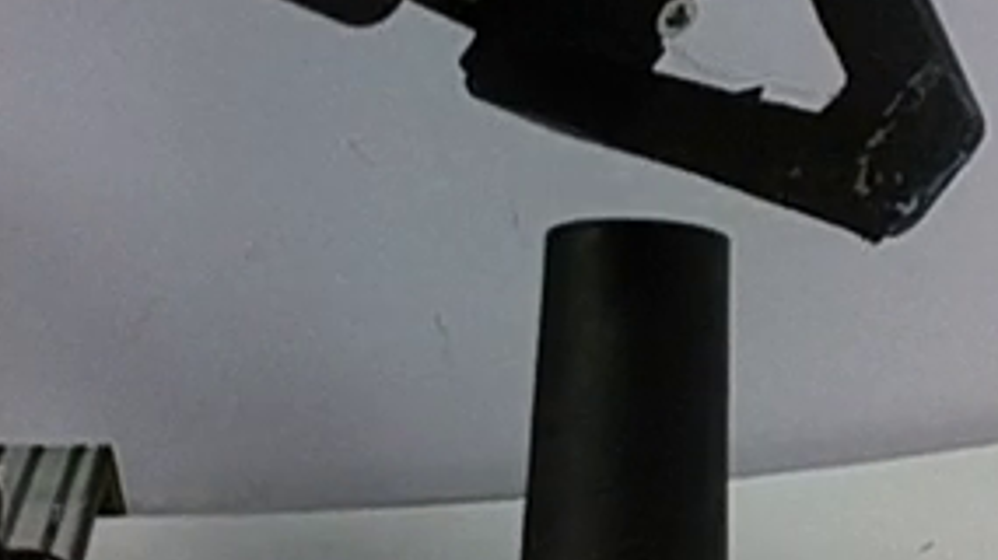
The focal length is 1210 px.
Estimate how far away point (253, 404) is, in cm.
71.2
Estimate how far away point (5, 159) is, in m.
0.633
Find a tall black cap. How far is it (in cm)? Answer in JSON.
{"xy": [625, 523], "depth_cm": 8.2}
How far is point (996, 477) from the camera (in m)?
0.757
